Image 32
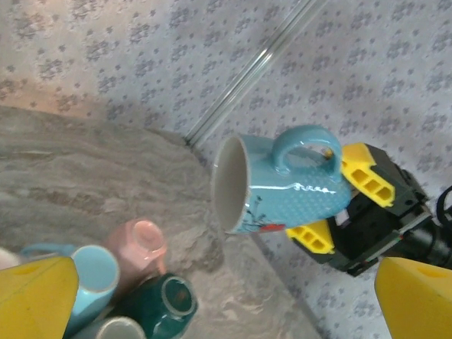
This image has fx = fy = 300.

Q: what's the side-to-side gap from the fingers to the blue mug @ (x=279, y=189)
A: 40 mm right
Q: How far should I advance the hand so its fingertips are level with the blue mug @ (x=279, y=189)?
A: Around 121 mm
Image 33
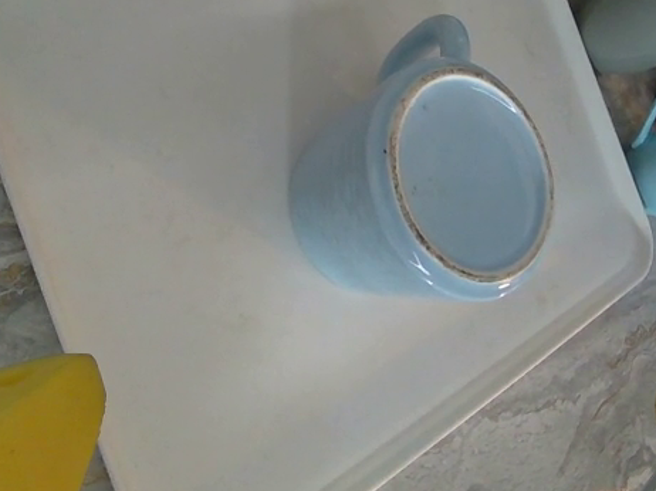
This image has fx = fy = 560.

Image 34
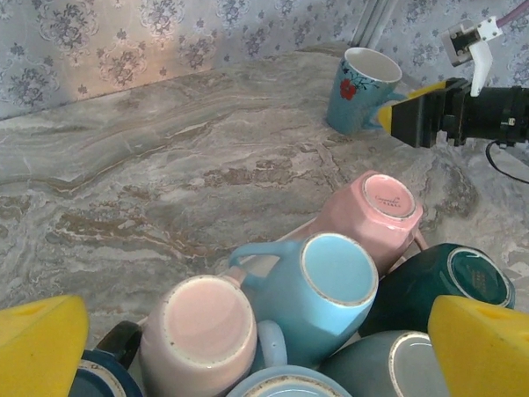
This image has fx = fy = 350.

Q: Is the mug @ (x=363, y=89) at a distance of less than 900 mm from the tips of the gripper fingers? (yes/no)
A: Yes
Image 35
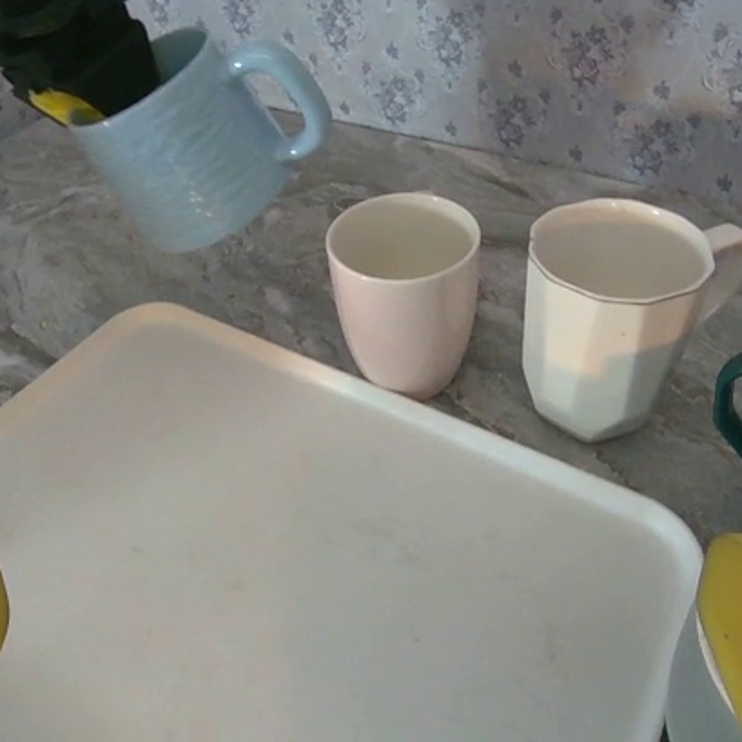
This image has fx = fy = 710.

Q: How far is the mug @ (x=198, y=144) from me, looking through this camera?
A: Around 354 mm
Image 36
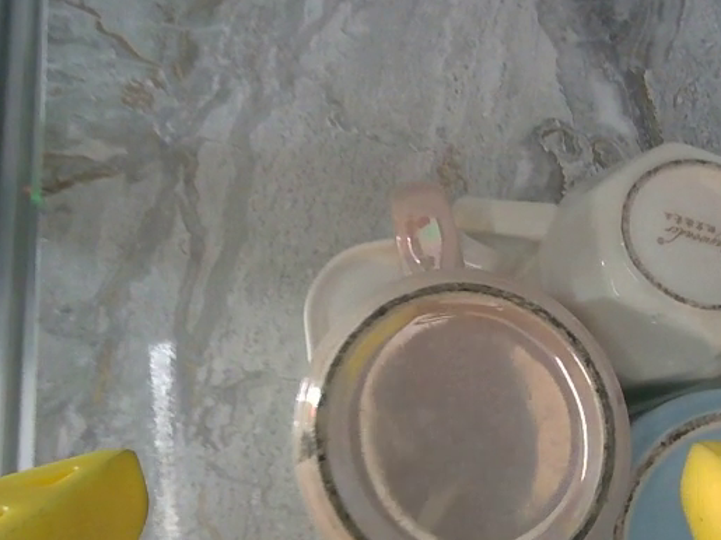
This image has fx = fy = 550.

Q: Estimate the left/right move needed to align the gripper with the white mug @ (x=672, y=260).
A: 73 mm right
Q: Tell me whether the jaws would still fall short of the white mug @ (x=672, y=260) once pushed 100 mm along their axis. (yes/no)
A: No
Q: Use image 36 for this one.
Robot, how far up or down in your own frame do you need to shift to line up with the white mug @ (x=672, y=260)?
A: 9 mm up
